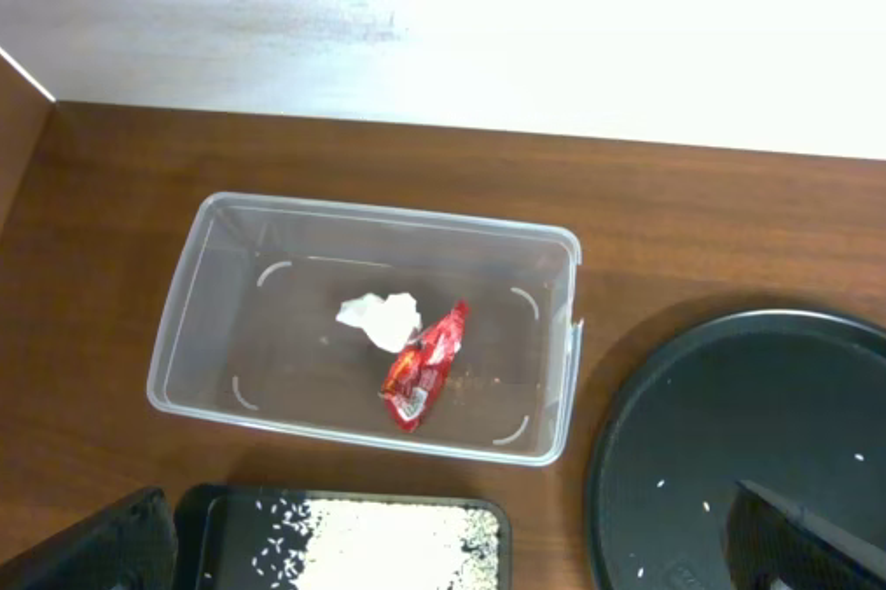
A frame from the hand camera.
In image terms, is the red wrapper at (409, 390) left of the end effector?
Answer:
Yes.
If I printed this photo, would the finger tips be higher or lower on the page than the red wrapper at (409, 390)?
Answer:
Lower.
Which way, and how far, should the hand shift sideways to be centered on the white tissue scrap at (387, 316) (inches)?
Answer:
2.3 in to the left.
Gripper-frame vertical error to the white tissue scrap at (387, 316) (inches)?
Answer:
5.9 in down.
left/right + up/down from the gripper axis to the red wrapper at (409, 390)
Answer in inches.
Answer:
1.5 in to the left, then 7.9 in down.
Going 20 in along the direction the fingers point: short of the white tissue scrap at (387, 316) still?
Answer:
No.
